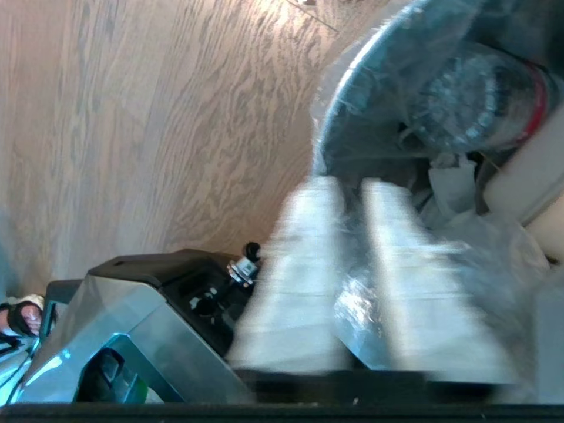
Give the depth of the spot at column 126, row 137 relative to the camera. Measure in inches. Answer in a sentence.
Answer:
The depth is 28.6 inches.
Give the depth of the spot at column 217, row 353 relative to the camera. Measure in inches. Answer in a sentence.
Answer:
The depth is 13.7 inches.
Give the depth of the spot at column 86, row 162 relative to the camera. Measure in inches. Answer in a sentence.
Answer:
The depth is 32.2 inches.
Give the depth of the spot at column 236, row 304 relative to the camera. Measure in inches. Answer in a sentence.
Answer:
The depth is 15.6 inches.
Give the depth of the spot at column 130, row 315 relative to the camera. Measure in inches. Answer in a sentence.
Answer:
The depth is 16.0 inches.
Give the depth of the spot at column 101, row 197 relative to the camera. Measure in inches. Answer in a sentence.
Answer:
The depth is 32.3 inches.
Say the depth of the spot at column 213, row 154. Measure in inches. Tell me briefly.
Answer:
Looks like 24.3 inches.
